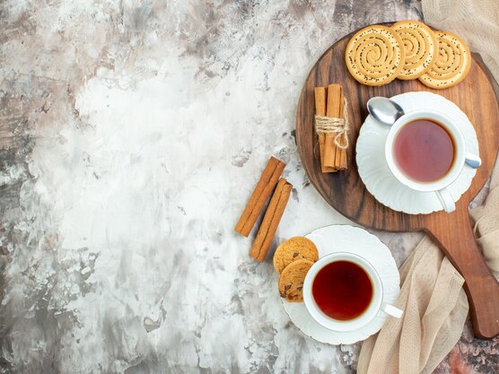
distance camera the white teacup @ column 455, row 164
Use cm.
roughly 94.8 centimetres

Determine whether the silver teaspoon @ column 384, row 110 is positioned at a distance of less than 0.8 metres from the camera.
no

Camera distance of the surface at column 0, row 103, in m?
roughly 1.093 metres

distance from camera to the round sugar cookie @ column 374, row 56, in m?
roughly 0.993 metres

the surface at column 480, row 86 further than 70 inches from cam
no

